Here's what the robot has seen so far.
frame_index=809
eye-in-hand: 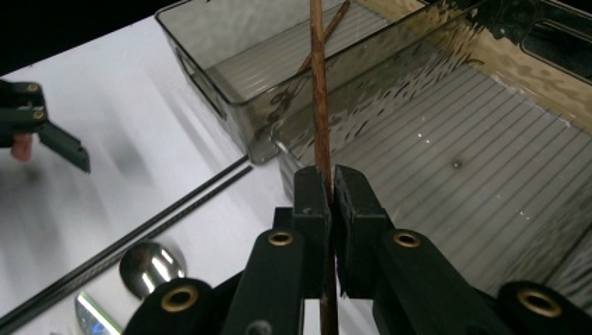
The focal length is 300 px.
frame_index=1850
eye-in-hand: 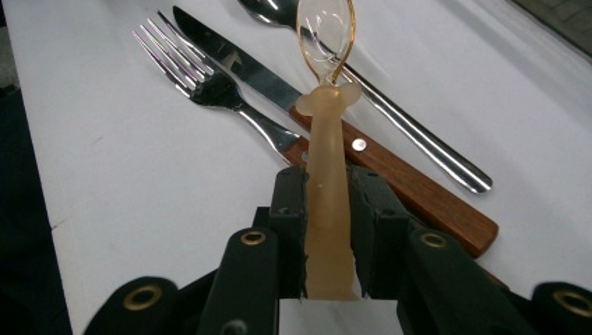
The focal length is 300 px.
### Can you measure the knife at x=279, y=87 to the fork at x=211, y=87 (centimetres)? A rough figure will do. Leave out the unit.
4

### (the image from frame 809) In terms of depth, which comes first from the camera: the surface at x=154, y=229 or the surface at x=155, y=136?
surface at x=154, y=229

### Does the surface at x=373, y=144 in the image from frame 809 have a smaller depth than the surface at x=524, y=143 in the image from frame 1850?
No.

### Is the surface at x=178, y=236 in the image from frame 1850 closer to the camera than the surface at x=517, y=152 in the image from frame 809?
Yes.

